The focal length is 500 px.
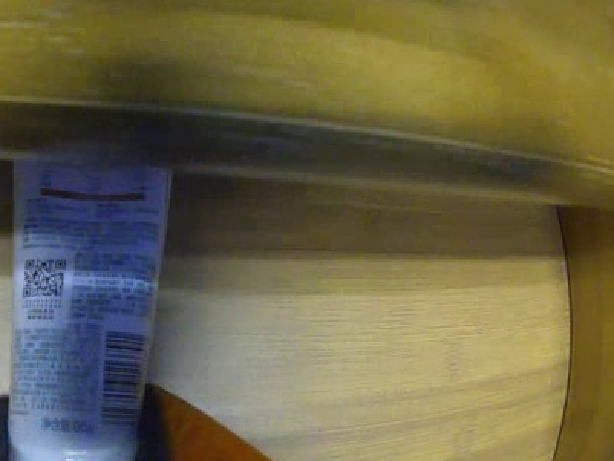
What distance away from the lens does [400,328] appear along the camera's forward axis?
0.206 m

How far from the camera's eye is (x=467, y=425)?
0.217 m

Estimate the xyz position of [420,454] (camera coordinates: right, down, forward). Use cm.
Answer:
(6.3, 11.0, 20.3)

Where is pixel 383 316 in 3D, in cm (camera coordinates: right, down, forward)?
(3.3, 3.9, 20.3)

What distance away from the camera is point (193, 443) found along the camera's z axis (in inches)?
4.52

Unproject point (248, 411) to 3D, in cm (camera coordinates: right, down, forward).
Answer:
(-1.6, 7.3, 17.1)

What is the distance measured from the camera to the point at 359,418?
0.191m

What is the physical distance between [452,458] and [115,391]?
0.175 meters

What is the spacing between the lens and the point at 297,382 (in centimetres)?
18.2

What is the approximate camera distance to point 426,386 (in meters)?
0.208

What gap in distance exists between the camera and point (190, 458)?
4.19 inches

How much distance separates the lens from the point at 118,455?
4.51 inches

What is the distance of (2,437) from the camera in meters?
0.103
